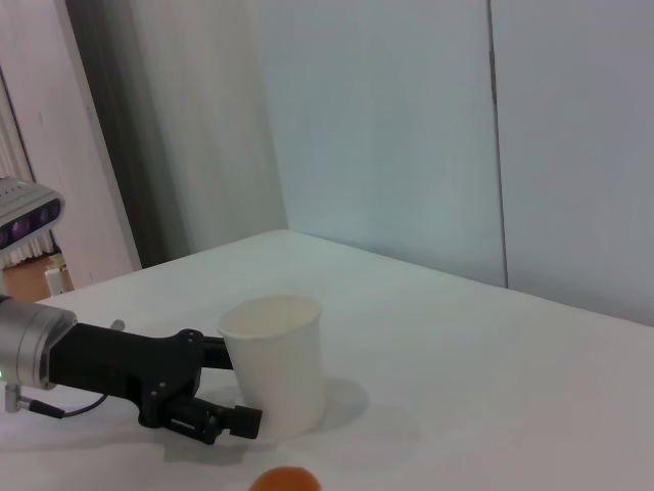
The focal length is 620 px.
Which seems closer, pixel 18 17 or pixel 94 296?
pixel 94 296

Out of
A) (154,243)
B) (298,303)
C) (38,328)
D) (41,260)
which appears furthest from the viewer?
(41,260)

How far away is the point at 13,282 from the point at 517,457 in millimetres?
2437

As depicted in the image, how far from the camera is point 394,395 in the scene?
1.486 ft

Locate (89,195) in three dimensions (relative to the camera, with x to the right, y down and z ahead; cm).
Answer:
(-67.0, -14.1, 171.0)

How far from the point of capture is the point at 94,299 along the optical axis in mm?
759

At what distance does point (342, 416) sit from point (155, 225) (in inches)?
57.09

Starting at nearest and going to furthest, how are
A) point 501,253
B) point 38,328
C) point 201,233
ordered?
point 38,328 → point 501,253 → point 201,233

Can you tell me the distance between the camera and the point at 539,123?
1.718 ft

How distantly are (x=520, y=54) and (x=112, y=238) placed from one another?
1396mm

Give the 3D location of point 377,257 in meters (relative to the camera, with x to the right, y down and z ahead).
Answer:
(0.053, 0.012, 0.752)

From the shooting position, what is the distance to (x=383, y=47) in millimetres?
645

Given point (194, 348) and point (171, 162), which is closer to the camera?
point (194, 348)

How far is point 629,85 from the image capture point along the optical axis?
17.84 inches

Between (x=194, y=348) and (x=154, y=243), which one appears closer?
(x=194, y=348)

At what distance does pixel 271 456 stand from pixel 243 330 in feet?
0.280

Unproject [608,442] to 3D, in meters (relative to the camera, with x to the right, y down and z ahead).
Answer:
(0.162, 0.115, 0.369)

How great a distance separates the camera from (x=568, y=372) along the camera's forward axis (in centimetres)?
44.6

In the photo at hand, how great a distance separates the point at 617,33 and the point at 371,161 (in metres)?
0.319

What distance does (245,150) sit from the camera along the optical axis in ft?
3.995

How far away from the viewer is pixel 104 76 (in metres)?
1.727

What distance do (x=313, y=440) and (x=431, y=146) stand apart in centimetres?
33.9

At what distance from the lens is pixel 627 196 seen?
48.0 centimetres
